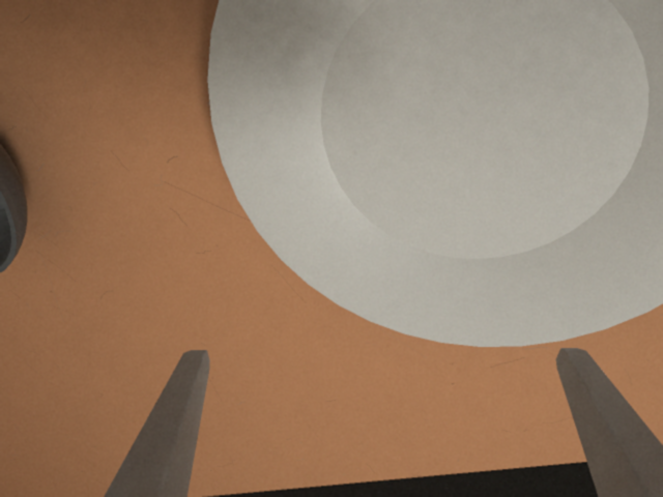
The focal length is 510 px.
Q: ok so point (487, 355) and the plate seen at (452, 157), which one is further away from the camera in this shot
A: Point (487, 355) is the more distant one.
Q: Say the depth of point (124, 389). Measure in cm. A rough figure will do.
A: 40 cm.
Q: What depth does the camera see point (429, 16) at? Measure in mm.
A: I'd estimate 186 mm.
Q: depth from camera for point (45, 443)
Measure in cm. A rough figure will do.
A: About 50 cm.
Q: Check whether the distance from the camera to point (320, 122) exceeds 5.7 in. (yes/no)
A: Yes.
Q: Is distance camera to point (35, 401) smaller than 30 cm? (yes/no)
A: No.
